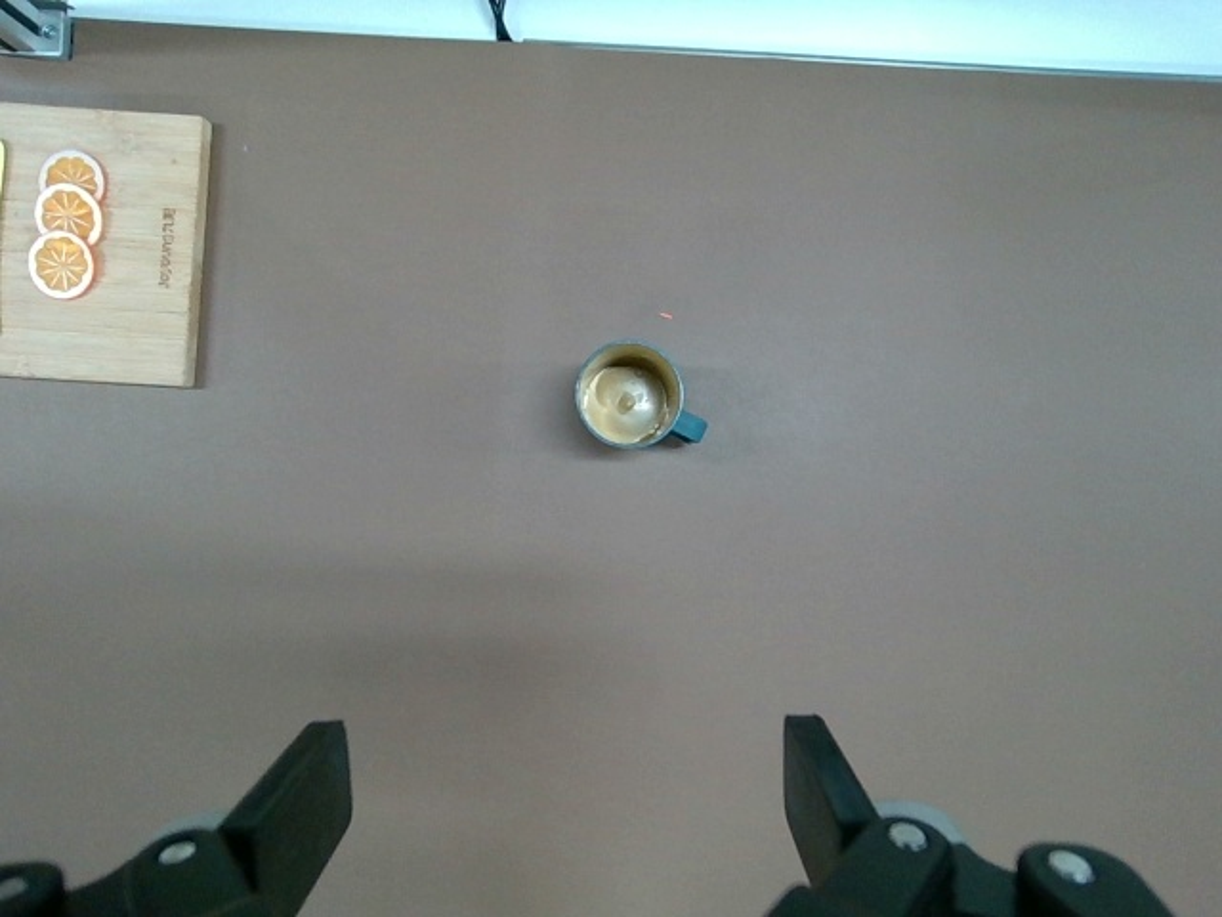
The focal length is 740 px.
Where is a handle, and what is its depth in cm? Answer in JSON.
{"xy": [690, 428], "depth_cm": 63.2}
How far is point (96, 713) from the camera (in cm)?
66.5
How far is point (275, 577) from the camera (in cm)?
66.3
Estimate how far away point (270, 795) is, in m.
0.12
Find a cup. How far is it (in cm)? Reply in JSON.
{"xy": [631, 386], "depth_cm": 65.0}
